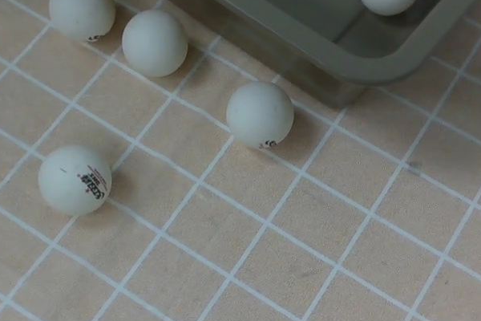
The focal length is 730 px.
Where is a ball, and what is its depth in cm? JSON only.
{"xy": [76, 179], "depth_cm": 39.0}
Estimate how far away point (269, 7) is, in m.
0.373
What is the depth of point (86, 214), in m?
0.407
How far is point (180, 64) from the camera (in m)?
0.449
